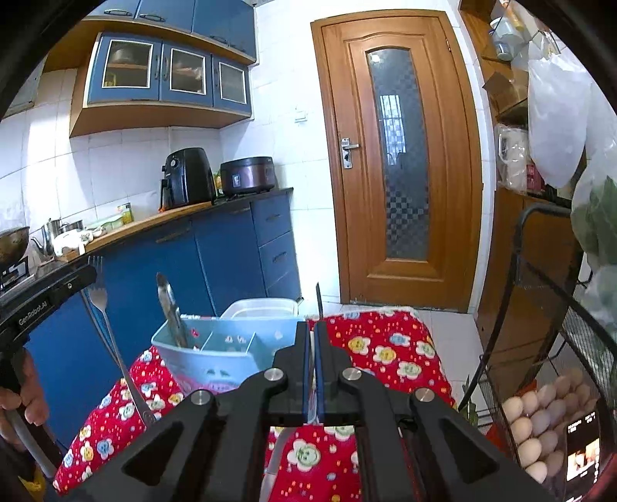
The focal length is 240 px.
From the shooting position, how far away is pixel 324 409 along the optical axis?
0.067 m

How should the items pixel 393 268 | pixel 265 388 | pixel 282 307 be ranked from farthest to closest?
pixel 393 268 > pixel 282 307 > pixel 265 388

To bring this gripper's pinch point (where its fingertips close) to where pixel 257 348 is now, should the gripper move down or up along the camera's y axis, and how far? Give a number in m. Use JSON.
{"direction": "down", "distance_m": 0.063}

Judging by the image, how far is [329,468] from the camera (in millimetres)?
193

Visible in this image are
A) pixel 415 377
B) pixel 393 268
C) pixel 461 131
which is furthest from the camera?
pixel 393 268

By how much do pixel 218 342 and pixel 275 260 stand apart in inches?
42.78

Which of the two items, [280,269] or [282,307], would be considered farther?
[280,269]

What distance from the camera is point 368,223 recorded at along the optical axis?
1341mm

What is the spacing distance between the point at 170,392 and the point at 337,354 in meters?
0.382

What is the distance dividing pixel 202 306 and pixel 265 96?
4.378 feet

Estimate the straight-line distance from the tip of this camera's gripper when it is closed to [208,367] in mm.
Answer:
168

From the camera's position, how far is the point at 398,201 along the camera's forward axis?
122.9 cm

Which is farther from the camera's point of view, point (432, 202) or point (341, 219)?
point (341, 219)

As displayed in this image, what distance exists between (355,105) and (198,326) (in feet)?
4.387

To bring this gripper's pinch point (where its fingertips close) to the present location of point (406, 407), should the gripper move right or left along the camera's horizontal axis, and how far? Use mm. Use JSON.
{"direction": "right", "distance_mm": 31}

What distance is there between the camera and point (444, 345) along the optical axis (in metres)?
1.071

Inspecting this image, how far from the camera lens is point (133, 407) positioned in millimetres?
260

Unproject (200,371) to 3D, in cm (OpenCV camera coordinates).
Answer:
(-12.5, 11.8, 23.3)

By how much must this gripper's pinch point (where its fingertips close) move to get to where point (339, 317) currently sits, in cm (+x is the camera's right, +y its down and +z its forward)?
(5.9, 6.1, 33.5)

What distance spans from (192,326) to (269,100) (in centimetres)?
150.6

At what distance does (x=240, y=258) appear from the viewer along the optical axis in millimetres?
1070

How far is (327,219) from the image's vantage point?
1435 mm

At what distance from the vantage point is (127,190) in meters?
0.893

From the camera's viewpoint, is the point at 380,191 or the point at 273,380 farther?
the point at 380,191

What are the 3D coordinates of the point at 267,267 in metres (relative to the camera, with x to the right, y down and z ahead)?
(-0.229, -0.003, 1.291)

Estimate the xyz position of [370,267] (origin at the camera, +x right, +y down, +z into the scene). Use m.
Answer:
(0.379, -0.003, 1.440)

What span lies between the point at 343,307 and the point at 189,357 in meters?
1.398
